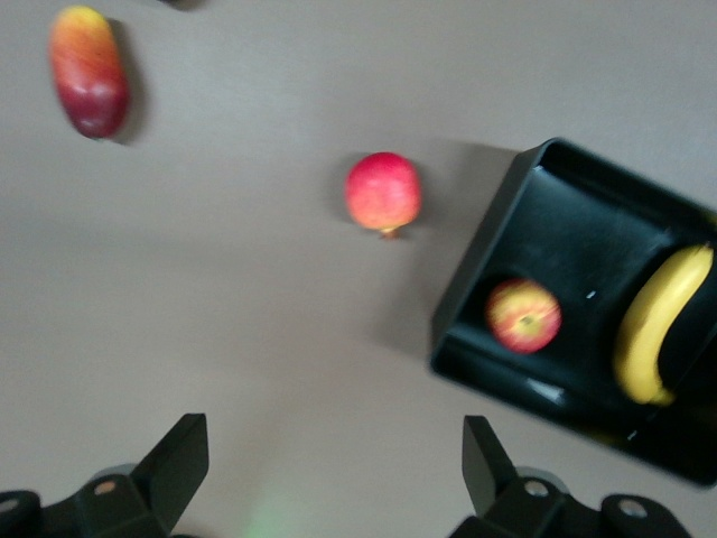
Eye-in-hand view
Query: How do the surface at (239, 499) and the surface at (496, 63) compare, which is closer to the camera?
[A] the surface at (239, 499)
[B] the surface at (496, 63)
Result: B
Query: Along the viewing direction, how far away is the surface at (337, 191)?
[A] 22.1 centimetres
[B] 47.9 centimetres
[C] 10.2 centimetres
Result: B
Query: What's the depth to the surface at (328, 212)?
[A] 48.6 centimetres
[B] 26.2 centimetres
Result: A
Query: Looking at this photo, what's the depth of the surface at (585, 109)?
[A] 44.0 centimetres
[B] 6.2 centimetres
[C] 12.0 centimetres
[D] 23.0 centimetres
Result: A
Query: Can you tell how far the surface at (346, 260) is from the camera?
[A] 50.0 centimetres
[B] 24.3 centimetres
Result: A
